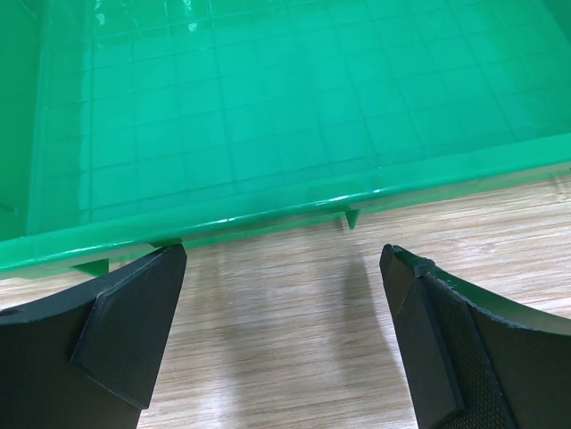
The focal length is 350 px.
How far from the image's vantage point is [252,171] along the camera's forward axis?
0.197 meters

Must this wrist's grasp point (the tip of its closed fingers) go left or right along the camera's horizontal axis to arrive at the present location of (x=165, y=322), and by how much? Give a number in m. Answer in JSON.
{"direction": "left", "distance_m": 0.043}

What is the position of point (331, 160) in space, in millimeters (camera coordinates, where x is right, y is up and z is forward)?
(25, 30, 198)

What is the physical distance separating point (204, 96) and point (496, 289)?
19.8 cm

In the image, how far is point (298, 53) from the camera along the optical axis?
0.742 feet

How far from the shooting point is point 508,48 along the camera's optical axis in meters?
0.221

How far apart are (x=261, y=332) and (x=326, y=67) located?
16.4 centimetres

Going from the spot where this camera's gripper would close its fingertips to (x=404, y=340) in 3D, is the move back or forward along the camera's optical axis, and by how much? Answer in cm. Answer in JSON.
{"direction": "back", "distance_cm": 2.5}

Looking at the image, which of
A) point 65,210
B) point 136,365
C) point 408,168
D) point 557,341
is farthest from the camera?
point 65,210

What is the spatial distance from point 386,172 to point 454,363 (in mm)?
66

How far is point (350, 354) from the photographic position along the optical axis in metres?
0.167

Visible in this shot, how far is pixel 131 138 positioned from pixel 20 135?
0.061 m

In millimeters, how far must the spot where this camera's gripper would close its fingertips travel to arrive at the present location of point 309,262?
39

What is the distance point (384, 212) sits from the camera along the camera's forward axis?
0.195 m

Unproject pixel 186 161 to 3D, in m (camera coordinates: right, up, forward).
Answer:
(-0.058, 0.030, 0.201)

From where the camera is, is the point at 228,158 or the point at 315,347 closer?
the point at 315,347

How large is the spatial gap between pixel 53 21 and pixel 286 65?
0.171 metres

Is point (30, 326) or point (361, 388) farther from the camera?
point (361, 388)

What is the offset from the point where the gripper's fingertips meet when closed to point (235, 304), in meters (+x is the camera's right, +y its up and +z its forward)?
(-0.023, -0.028, 0.028)

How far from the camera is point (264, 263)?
18.5 centimetres

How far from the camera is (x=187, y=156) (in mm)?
202

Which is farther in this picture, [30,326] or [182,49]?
[182,49]

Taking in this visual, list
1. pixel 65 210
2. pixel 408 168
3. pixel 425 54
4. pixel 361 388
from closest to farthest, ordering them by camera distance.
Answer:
1. pixel 408 168
2. pixel 361 388
3. pixel 65 210
4. pixel 425 54

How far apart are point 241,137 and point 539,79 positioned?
0.609 ft

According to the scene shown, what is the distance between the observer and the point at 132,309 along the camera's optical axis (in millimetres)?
102

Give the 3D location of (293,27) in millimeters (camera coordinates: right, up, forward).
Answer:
(5, 126, 234)

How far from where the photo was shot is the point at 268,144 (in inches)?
8.00
